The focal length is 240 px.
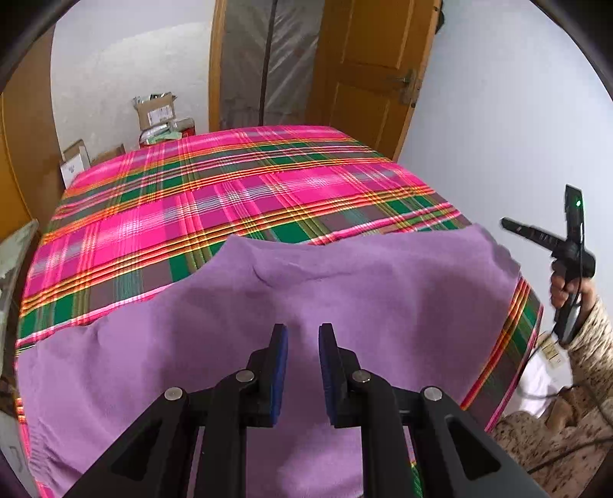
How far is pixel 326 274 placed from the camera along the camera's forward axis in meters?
0.198

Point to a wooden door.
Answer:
(368, 69)

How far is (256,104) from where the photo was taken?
1422 mm

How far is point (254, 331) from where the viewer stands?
16.0cm

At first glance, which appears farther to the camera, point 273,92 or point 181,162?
point 273,92

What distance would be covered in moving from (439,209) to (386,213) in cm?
14.1

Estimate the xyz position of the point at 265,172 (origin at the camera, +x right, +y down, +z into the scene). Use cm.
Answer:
(-6.5, -16.4, 37.3)

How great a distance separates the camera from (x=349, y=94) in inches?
44.65

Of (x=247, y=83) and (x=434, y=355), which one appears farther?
(x=247, y=83)

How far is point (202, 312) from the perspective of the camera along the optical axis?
160 mm

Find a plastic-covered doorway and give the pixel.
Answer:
(268, 61)

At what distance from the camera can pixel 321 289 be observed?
0.626 feet

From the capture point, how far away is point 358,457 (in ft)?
0.372

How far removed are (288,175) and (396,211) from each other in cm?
18.6

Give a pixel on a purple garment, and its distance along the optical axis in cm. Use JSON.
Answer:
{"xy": [345, 307], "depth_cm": 18.5}

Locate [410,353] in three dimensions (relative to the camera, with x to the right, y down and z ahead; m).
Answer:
(0.087, 0.069, 0.169)

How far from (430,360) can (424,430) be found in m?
0.135

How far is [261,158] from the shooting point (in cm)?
41.1

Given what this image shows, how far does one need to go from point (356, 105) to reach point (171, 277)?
139.8 cm

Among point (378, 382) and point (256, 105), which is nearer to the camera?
point (378, 382)
